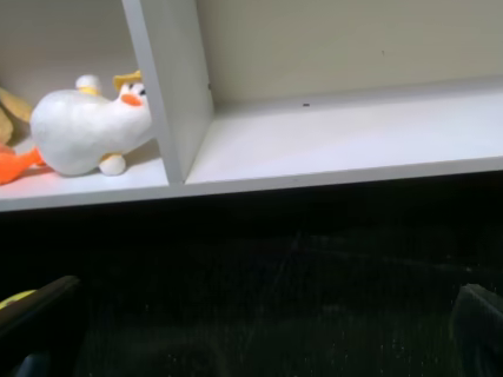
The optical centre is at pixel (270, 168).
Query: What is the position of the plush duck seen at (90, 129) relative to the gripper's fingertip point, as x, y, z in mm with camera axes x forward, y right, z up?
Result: (219, -149, 63)
